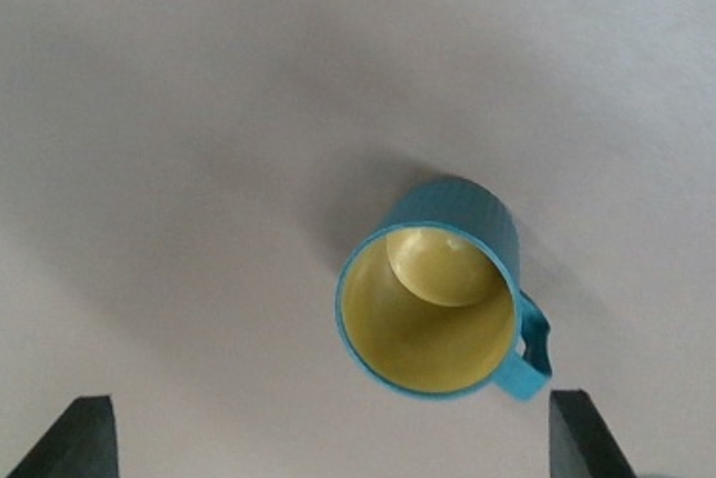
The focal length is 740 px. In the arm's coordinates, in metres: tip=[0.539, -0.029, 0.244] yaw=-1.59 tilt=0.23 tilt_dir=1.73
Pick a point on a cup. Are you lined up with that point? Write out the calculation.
Cup: pixel (437, 294)
Spot straight below the gripper: (441, 208)
Gap right in the picture ≈ -0.011 m
Gap up in the picture ≈ -0.066 m
Picture right, in the arm's axes = (cos(yaw), sin(yaw)) = (cos(-1.59), sin(-1.59)) = (-0.019, -1.000)
Picture up, in the arm's axes = (-sin(yaw), cos(yaw)) = (1.000, -0.019)
Move = gap right * picture right + gap up * picture up = -0.011 * (-0.019, -1.000) + (-0.066) * (1.000, -0.019) = (-0.066, 0.012) m
Target = tip + move = (0.539, -0.029) + (-0.066, 0.012) = (0.473, -0.017) m
Length of the move = sqrt((-0.066)^2 + 0.012^2) = 0.067 m
Lined up (within 0.02 m)? 0.067 >= 0.02, so no
